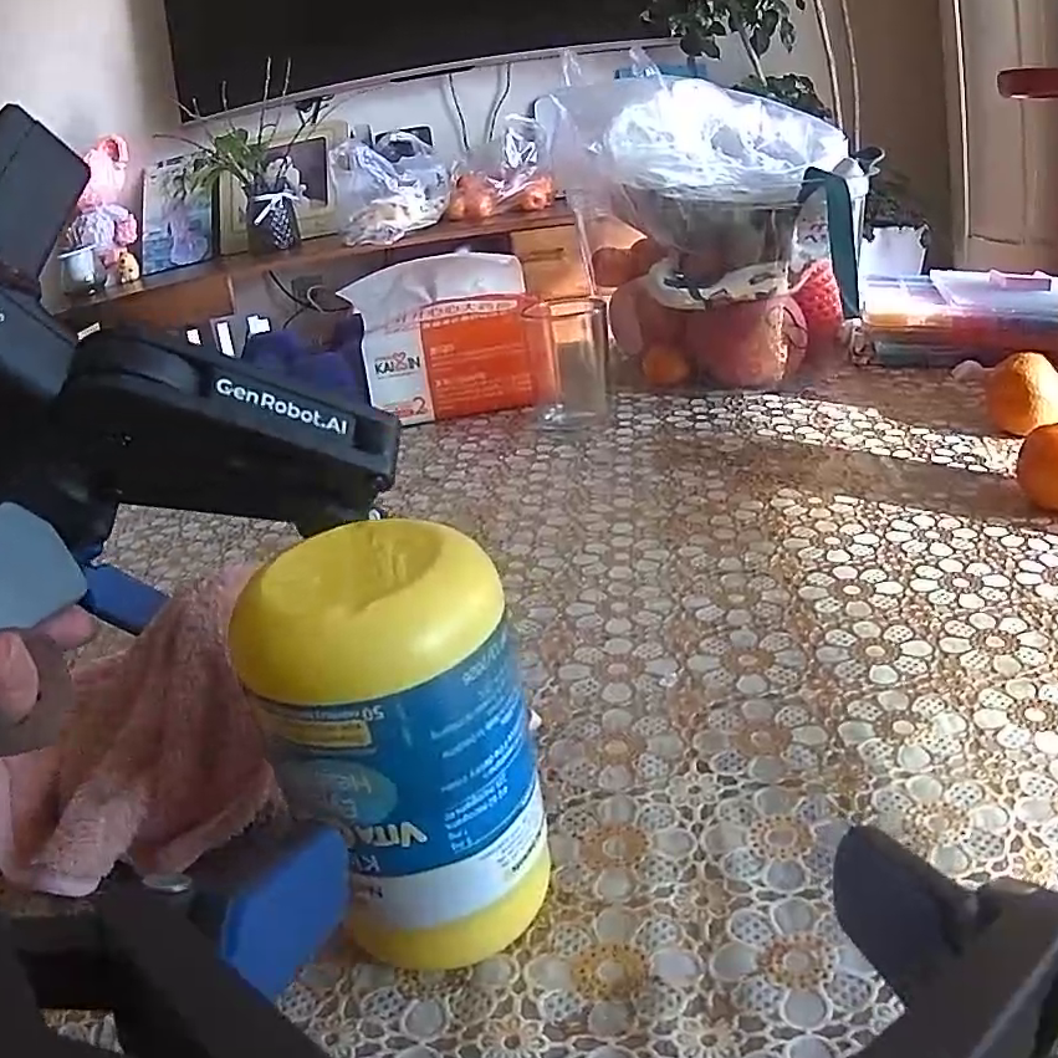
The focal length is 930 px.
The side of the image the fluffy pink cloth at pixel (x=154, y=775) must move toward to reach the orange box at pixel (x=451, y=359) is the right.
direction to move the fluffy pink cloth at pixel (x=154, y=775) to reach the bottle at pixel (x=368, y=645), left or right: right
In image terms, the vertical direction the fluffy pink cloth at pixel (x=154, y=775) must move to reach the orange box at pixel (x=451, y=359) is up.
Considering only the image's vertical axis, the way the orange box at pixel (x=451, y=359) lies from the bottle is up.
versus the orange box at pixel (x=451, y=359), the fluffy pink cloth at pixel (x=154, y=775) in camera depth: closer
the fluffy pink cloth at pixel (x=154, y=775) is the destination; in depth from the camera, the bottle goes farther
